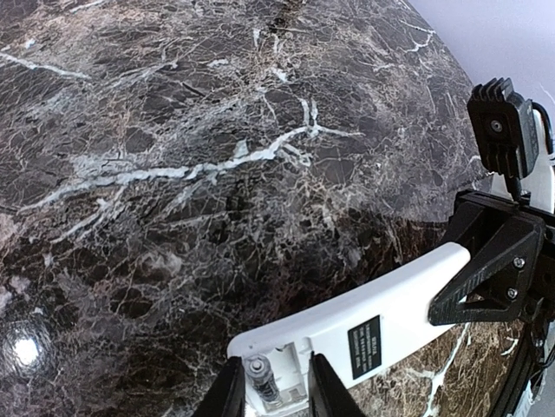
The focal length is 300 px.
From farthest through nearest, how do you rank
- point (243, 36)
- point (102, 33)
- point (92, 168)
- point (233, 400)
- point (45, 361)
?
point (243, 36), point (102, 33), point (92, 168), point (45, 361), point (233, 400)

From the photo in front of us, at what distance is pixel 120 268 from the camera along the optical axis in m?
0.13

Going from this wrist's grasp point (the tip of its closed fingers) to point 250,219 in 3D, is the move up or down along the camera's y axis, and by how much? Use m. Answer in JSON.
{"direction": "up", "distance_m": 0.049}

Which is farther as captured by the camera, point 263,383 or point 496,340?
point 496,340

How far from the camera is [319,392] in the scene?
7.0 centimetres

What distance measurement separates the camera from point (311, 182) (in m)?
0.18

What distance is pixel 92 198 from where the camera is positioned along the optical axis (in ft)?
0.43

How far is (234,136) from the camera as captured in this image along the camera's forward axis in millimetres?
172

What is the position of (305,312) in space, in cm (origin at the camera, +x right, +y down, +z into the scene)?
(1.5, 4.4, 12.1)

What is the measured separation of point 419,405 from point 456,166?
0.23 meters

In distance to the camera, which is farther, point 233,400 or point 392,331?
point 392,331

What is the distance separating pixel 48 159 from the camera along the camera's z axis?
0.12 metres

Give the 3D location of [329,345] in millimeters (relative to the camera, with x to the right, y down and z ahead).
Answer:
(25, 57, 116)

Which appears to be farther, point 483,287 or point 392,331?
point 483,287

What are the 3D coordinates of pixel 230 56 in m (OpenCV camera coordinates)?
(-0.028, -0.108, 0.190)

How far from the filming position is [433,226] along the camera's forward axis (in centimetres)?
22.5

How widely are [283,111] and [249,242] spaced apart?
0.09 m

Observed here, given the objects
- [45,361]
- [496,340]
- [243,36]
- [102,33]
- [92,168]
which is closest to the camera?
[45,361]

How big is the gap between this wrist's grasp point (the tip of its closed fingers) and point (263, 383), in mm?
22

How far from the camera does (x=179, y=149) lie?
0.16 metres

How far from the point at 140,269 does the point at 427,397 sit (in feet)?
0.73

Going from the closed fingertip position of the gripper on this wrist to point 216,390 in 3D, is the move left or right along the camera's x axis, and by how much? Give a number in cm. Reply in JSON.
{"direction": "left", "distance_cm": 1.7}

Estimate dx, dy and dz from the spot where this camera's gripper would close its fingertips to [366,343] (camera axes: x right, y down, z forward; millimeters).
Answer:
(42, 7, 30)

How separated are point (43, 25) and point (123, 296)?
0.631ft

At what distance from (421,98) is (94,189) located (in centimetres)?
31.5

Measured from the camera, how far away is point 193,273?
0.14 metres

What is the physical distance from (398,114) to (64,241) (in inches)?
10.83
